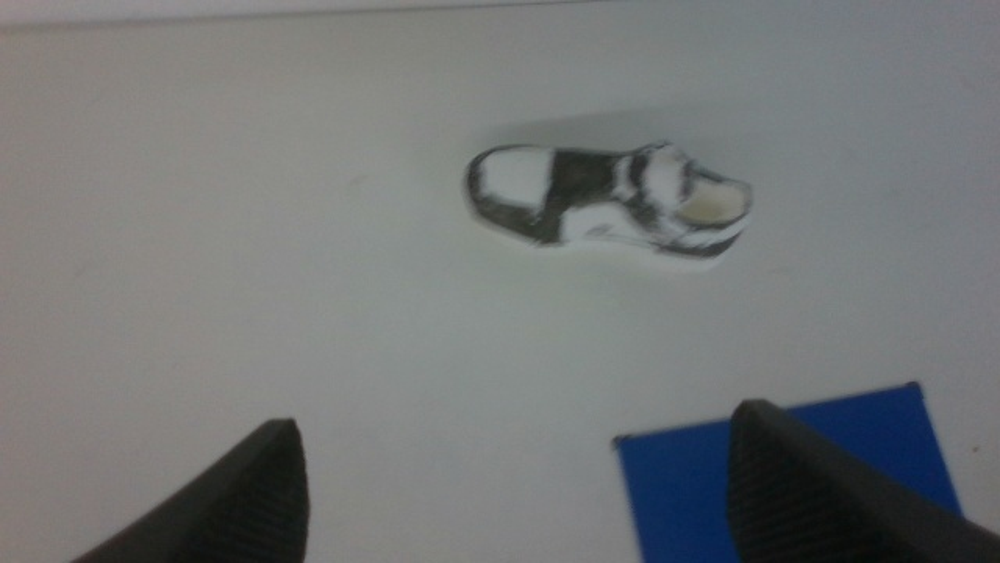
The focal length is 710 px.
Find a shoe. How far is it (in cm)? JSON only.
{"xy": [610, 199], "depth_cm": 38.6}
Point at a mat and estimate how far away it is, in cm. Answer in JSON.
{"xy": [678, 494], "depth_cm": 39.1}
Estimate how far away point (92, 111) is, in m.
0.414
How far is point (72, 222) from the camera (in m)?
0.389
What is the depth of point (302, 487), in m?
0.113
